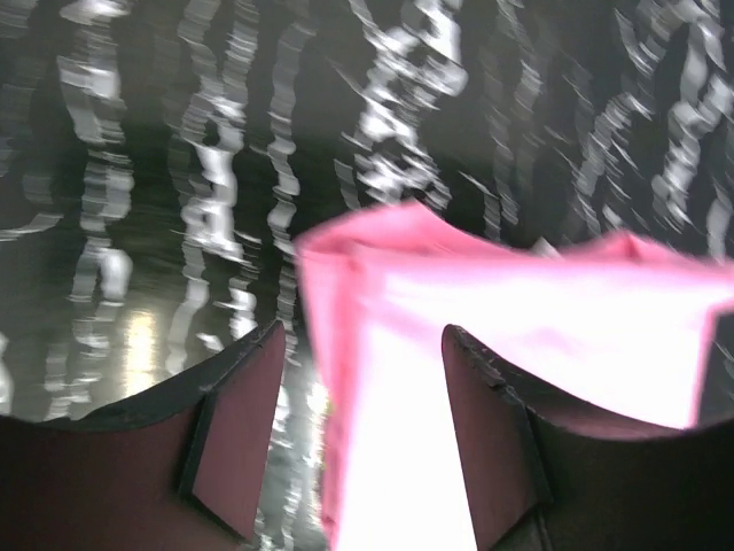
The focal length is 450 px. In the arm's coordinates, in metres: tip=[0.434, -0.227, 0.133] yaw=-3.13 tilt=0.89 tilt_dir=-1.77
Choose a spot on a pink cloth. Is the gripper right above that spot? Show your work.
Pink cloth: pixel (608, 320)
Going straight down, the gripper lands at: (316, 312)
Offset right in the image: about 0.183 m
Offset up in the image: about -0.006 m
Image right, in the arm's axes = (cos(yaw), sin(yaw)) = (cos(-3.13), sin(-3.13)) = (-1.000, -0.012)
Image up, in the arm's axes = (-sin(yaw), cos(yaw)) = (0.012, -1.000)
Move = offset right * image right + offset up * image up = 0.183 * (-1.000, -0.012) + (-0.006) * (0.012, -1.000) = (-0.183, 0.004) m
New position = tip + move = (0.434, -0.227) + (-0.183, 0.004) = (0.251, -0.223) m
Distance to move = sqrt((-0.183)^2 + 0.004^2) = 0.183 m
Lined up (within 0.02 m)? 0.183 >= 0.02, so no
